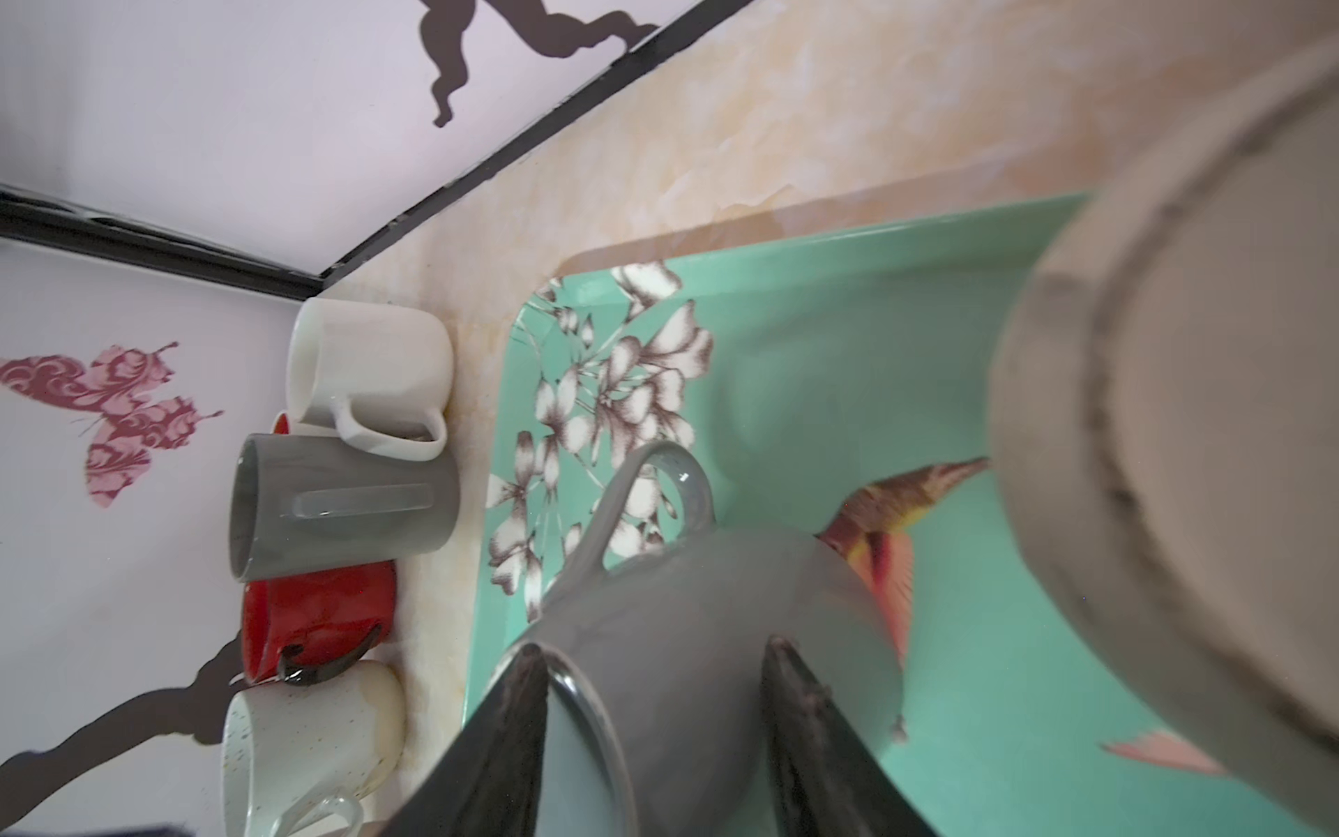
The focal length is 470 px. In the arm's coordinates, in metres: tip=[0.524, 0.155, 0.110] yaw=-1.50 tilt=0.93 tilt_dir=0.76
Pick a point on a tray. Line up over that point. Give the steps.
Tray: pixel (825, 341)
Going straight down, the gripper lands at: (655, 669)
Gap right in the picture ≈ 0.008 m
Gap up in the picture ≈ 0.087 m
Picture right, in the arm's axes = (cos(yaw), sin(yaw)) = (cos(-1.50), sin(-1.50)) = (0.071, -0.997)
Picture up, in the arm's axes = (-sin(yaw), cos(yaw)) = (0.997, 0.071)
Move = gap right · picture right + gap up · picture up = 0.008 · (0.071, -0.997) + 0.087 · (0.997, 0.071) = (0.087, -0.002) m
Target = tip + move = (0.524, 0.155) + (0.087, -0.002) = (0.611, 0.153) m
Distance to move = √(0.087² + (-0.002)²) = 0.087 m
Lined up already (within 0.02 m)? 0.087 ≥ 0.02, so no
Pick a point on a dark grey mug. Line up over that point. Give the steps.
Dark grey mug: pixel (332, 507)
Going straight down, the gripper lands at: (655, 669)
Gap right in the picture ≈ -0.229 m
Gap up in the picture ≈ 0.028 m
Picture right, in the arm's axes = (cos(yaw), sin(yaw)) = (cos(-1.50), sin(-1.50)) = (0.071, -0.997)
Picture up, in the arm's axes = (-sin(yaw), cos(yaw)) = (0.997, 0.071)
Move = gap right · picture right + gap up · picture up = -0.229 · (0.071, -0.997) + 0.028 · (0.997, 0.071) = (0.012, 0.230) m
Target = tip + move = (0.524, 0.155) + (0.012, 0.230) = (0.536, 0.385) m
Distance to move = √(0.012² + 0.230²) = 0.230 m
Lined up already (within 0.02 m)? 0.230 ≥ 0.02, so no
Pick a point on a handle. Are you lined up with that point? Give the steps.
Handle: pixel (369, 440)
Going straight down, the gripper lands at: (655, 669)
Gap right in the picture ≈ -0.258 m
Gap up in the picture ≈ 0.066 m
Picture right, in the arm's axes = (cos(yaw), sin(yaw)) = (cos(-1.50), sin(-1.50)) = (0.071, -0.997)
Picture up, in the arm's axes = (-sin(yaw), cos(yaw)) = (0.997, 0.071)
Move = gap right · picture right + gap up · picture up = -0.258 · (0.071, -0.997) + 0.066 · (0.997, 0.071) = (0.047, 0.262) m
Target = tip + move = (0.524, 0.155) + (0.047, 0.262) = (0.571, 0.417) m
Distance to move = √(0.047² + 0.262²) = 0.266 m
Lined up (within 0.02 m)? 0.266 ≥ 0.02, so no
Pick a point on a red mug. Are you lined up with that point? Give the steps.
Red mug: pixel (314, 617)
Going straight down, the gripper lands at: (655, 669)
Gap right in the picture ≈ -0.356 m
Gap up in the picture ≈ -0.046 m (measured parallel to the ground, though from here the point appears above the landing spot)
Picture right, in the arm's axes = (cos(yaw), sin(yaw)) = (cos(-1.50), sin(-1.50)) = (0.071, -0.997)
Picture up, in the arm's axes = (-sin(yaw), cos(yaw)) = (0.997, 0.071)
Move = gap right · picture right + gap up · picture up = -0.356 · (0.071, -0.997) + (-0.046) · (0.997, 0.071) = (-0.071, 0.352) m
Target = tip + move = (0.524, 0.155) + (-0.071, 0.352) = (0.453, 0.507) m
Distance to move = √((-0.071)² + 0.352²) = 0.359 m
Lined up (within 0.02 m)? 0.359 ≥ 0.02, so no
